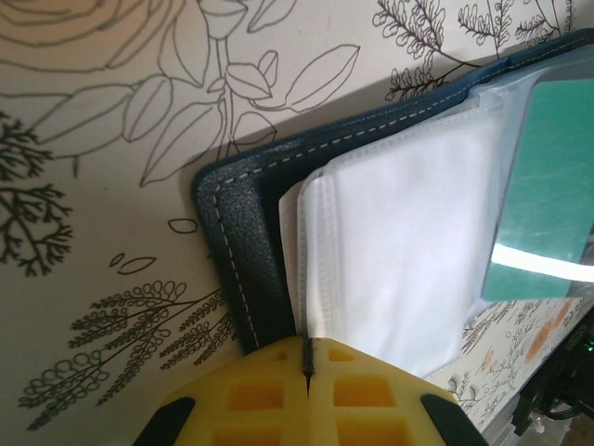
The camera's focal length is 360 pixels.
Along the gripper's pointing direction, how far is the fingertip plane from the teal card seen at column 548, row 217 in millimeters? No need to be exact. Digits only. 45
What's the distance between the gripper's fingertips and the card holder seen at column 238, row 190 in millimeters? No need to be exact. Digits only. 50
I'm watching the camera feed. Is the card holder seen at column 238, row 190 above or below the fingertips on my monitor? above
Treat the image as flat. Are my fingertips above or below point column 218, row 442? above
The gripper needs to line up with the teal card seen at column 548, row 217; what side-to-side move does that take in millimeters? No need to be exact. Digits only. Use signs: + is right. +85
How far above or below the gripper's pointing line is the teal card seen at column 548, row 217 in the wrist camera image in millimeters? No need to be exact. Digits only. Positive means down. -19
